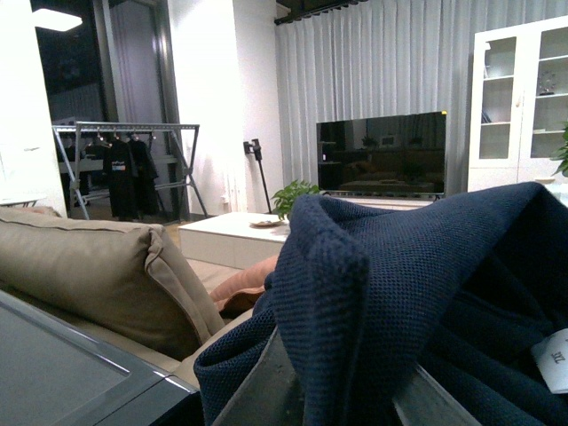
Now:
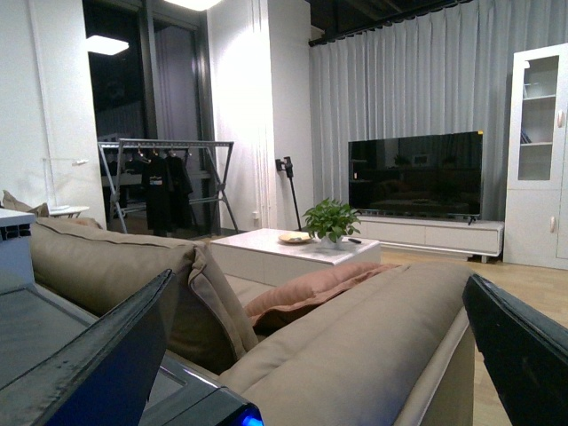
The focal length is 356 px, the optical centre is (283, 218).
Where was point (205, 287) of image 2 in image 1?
[164, 272]
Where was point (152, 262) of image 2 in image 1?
[105, 247]
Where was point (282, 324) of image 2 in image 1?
[250, 306]
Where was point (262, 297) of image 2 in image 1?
[229, 281]
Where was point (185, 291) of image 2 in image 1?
[141, 277]
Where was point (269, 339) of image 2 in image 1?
[233, 322]
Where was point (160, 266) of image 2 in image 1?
[114, 252]
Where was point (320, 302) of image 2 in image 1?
hidden
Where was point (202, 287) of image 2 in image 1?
[161, 271]
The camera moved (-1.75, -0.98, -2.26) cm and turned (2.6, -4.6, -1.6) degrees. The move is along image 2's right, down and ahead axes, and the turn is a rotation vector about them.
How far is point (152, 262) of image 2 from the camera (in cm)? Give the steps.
In image 1: (105, 247)
Lens distortion: small
With the camera's turn undone = (105, 247) rotated by (-2.6, 4.6, 1.6) degrees = (138, 258)
Shift in x = 138 - 152 = -14 px
Pixels from centre = 138 - 283 = -145 px
Depth = (focal length * move right - pixels from centre * move ahead) / shift = (356 * (-1.75) - (-145) * (-2.26)) / (-14) = (-623 - 327.7) / (-14) = -950.7 / (-14) = 67.9 cm
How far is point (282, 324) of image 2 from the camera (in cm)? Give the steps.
In image 1: (250, 306)
Lens distortion: small
With the camera's turn undone = (250, 306) rotated by (-2.6, 4.6, 1.6) degrees = (276, 322)
Shift in x = 276 - 282 = -6 px, too small to triangulate
Estimated depth ≈ 92.3 cm
